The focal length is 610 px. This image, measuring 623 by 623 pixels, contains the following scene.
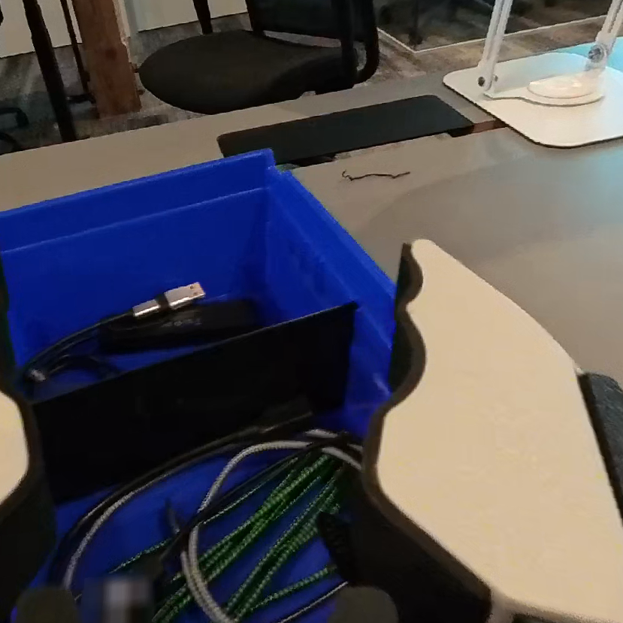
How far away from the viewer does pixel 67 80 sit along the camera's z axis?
9.826 ft

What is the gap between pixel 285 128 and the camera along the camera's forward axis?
26.25 inches

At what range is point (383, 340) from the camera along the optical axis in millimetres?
291

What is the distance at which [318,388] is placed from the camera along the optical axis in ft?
1.09

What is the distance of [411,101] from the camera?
0.70 meters

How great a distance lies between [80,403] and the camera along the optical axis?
0.873 ft

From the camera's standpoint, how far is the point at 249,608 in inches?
10.44
